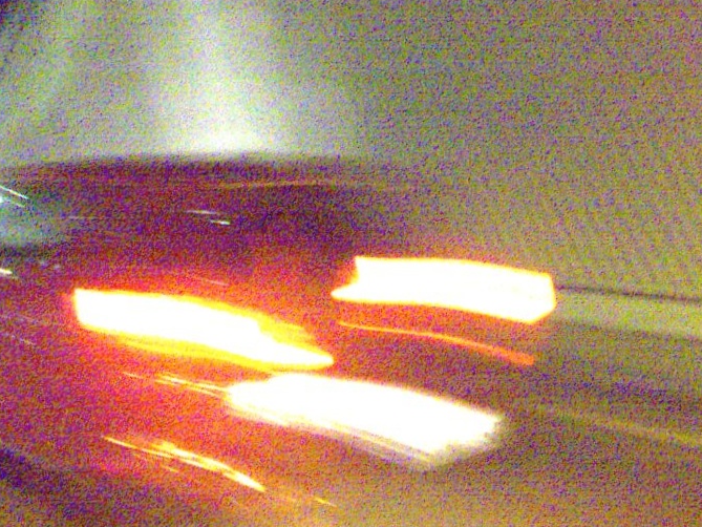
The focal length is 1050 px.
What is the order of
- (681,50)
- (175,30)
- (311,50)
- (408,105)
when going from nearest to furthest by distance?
1. (681,50)
2. (408,105)
3. (311,50)
4. (175,30)

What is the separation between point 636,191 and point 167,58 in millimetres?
6279

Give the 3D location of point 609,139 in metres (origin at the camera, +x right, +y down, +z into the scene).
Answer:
(1.74, -0.80, 6.87)

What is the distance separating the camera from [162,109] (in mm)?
11612

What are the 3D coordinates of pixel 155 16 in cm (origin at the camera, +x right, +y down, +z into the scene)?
(-206, -260, 1161)

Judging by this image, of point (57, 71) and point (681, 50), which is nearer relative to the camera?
point (681, 50)

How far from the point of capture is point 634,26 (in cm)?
662

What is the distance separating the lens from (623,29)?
6.68 meters

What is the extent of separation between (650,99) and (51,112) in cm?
936

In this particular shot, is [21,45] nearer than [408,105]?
No

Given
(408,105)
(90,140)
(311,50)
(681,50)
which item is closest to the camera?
(681,50)

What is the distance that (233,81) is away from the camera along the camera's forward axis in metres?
10.4

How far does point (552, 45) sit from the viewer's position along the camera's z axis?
7.16 m

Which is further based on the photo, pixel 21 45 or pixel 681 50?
pixel 21 45

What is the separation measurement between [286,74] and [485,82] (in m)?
2.53

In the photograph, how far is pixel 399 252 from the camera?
4917 mm

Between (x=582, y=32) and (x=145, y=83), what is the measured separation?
20.4 feet

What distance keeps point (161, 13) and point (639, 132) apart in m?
6.41

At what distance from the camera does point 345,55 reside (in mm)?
8995

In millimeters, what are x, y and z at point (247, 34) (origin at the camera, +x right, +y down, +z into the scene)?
(-962, -2122, 10117)

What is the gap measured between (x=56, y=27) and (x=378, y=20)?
253 inches

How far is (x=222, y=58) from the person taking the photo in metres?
10.5

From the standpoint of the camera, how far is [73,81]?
43.8 feet
